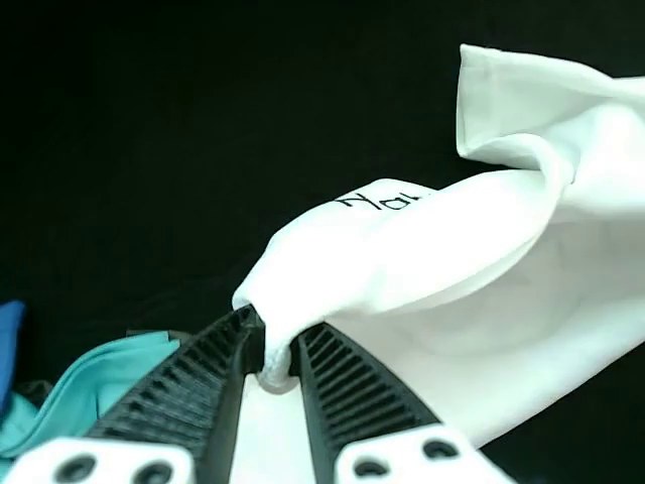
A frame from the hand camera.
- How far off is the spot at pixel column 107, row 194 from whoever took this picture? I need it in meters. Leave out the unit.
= 0.318
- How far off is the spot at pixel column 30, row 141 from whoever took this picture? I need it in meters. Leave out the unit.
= 0.339
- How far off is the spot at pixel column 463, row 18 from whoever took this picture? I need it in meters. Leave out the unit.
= 0.272
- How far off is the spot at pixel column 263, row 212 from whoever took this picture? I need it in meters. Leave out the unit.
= 0.288
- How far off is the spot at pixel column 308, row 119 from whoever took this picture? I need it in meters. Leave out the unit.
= 0.288
